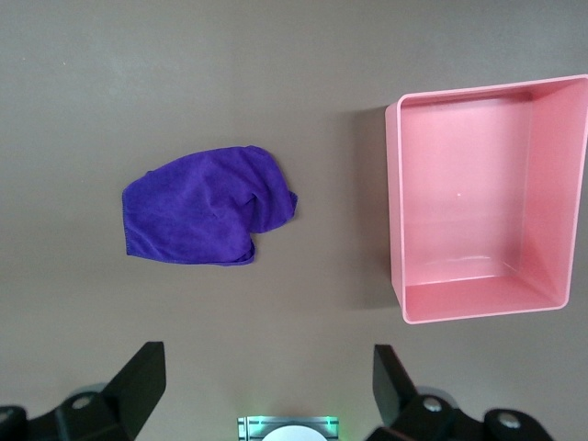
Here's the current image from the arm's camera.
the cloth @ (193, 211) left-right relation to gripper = left
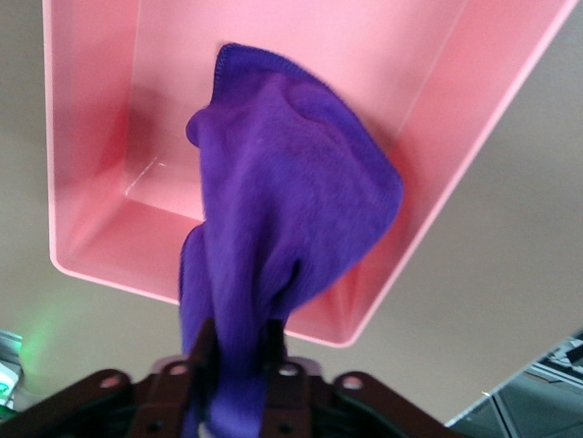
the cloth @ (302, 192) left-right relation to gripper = right
